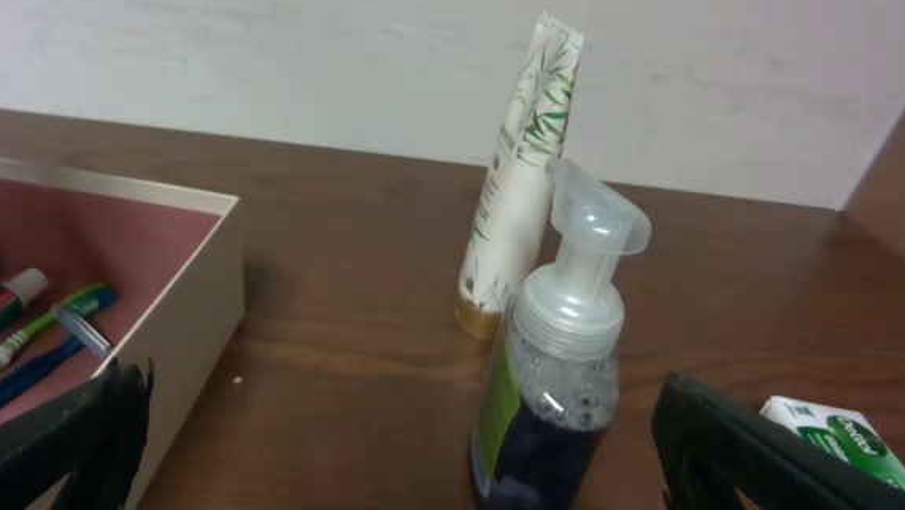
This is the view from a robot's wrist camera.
Does the right half of the photo contain more or less of the green packet seen at (835, 428) than the left half? -> more
Would the pump bottle seen at (550, 399) survive a crop that discards everything to the left of the gripper? -> yes
If you stood behind the camera looking the way it points, which hand would be on the side of the green packet seen at (835, 428): left or right? -> right
If a grayscale depth render shows close things white and distant things black, which would be whiter, the white leaf-printed tube seen at (510, 216) or the pump bottle seen at (550, 399)? -> the pump bottle
Does reaching the white leaf-printed tube seen at (510, 216) with the camera take a longer move than reaching the pump bottle seen at (550, 399)? -> yes
